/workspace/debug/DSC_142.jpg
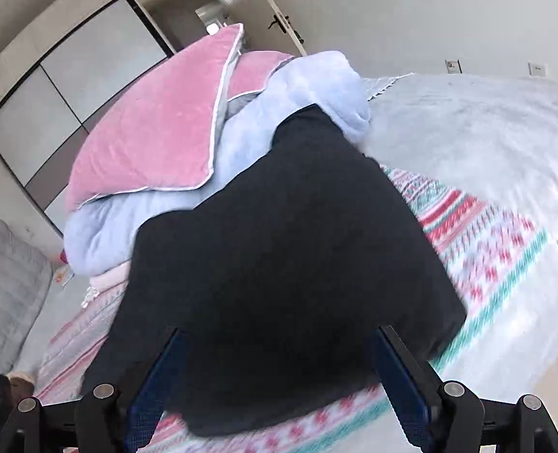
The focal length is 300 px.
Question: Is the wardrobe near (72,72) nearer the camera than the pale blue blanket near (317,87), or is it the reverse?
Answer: The pale blue blanket

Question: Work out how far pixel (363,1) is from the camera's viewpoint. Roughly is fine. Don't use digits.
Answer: One hundred fifty-five centimetres

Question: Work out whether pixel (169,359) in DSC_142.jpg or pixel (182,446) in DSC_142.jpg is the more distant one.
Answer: Pixel (182,446) in DSC_142.jpg

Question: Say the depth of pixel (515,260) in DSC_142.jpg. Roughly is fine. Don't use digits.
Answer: Twenty-four centimetres

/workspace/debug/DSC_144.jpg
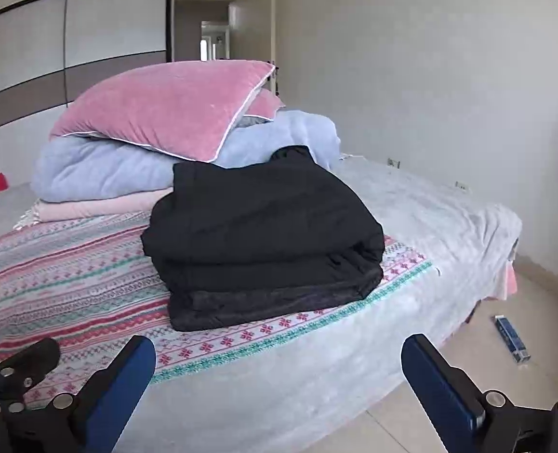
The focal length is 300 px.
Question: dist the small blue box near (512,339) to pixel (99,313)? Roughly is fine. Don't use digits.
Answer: One hundred forty centimetres

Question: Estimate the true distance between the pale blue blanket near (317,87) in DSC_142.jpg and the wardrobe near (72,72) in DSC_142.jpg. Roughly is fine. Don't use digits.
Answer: Two hundred thirty-three centimetres

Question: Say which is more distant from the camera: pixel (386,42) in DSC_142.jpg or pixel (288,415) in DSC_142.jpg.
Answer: Pixel (386,42) in DSC_142.jpg

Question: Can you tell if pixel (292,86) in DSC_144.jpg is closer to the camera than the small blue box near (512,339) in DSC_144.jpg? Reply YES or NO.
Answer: NO

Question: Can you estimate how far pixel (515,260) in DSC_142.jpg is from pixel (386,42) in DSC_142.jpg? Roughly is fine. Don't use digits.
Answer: Two hundred five centimetres

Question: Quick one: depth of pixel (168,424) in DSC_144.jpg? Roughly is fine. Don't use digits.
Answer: Twenty-seven centimetres

